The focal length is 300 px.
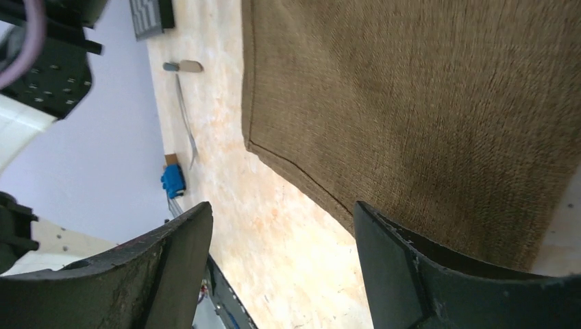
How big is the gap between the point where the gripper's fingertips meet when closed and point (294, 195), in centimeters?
10.2

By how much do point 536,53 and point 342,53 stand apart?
0.09 metres

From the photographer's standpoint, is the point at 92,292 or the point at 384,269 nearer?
the point at 92,292

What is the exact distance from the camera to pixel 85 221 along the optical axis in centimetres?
78.2

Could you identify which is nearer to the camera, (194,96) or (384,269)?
(384,269)

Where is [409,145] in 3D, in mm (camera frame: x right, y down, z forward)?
(58, -10, 145)

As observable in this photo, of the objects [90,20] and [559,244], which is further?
[90,20]

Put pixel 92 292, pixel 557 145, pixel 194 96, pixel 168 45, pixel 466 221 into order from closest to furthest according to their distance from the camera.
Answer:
pixel 92 292
pixel 557 145
pixel 466 221
pixel 194 96
pixel 168 45

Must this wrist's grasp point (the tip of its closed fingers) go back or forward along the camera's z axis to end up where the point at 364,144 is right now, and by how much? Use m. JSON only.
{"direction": "forward", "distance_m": 0.021}

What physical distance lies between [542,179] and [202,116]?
40.0cm

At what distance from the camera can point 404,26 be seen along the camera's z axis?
13.4 cm

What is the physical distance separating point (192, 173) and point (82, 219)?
444mm

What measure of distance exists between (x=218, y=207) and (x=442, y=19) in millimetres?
398

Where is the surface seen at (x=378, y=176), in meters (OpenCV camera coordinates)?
(0.049, 0.006, 0.166)

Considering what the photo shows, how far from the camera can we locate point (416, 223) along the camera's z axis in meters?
0.15

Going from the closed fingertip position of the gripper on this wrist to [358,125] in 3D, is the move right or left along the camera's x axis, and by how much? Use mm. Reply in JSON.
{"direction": "right", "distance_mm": 43}

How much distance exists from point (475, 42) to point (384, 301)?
102 mm

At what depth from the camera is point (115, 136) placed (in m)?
0.76

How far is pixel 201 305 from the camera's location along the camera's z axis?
736mm

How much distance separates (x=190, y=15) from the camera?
0.38 metres

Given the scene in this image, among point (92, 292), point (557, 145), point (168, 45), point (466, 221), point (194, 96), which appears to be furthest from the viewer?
point (168, 45)

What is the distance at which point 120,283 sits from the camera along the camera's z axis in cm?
6.7

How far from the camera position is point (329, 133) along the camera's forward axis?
0.19m

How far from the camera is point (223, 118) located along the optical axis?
35.6 cm

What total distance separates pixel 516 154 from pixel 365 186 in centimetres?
8.0

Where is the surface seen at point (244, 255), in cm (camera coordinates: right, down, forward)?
(-6.1, 11.8, 39.2)

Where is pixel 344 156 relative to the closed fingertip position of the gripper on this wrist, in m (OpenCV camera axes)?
(0.038, -0.027, 0.037)
